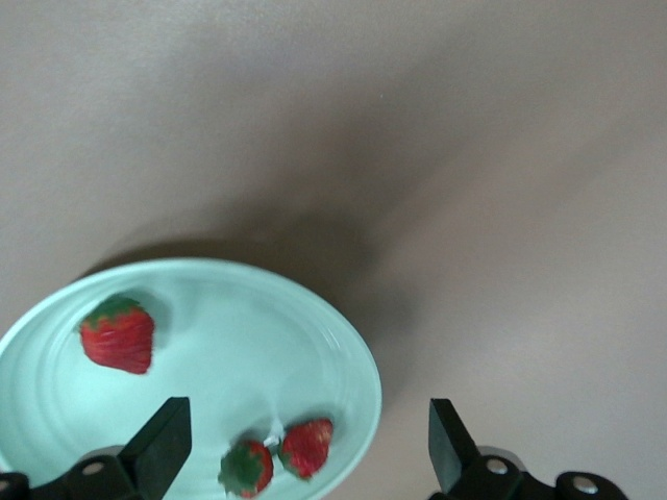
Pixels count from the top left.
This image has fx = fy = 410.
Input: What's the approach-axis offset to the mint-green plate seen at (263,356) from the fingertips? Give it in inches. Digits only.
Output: 2.5
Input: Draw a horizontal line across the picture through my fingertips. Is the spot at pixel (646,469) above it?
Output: No.
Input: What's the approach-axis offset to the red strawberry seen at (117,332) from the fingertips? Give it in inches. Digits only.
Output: 0.8
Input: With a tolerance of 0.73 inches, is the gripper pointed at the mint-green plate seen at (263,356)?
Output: No.
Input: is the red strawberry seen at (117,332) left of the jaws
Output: Yes.
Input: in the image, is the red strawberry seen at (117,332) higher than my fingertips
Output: Yes.
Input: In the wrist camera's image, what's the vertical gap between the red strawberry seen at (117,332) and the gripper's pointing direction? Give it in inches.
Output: up 1.0
